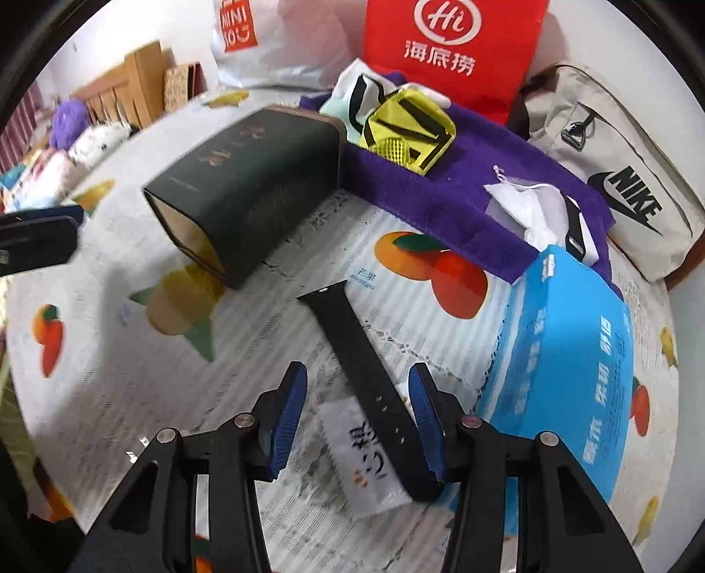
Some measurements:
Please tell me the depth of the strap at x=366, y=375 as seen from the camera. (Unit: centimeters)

About 13.8 cm from the camera.

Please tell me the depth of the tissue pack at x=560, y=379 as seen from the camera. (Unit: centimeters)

About 9.0 cm from the camera.

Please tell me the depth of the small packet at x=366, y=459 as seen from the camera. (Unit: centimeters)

About 11.9 cm from the camera.

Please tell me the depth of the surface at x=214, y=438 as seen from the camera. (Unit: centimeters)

About 6.4 cm from the camera.

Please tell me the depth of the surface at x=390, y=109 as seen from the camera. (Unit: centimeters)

About 20.3 cm from the camera.

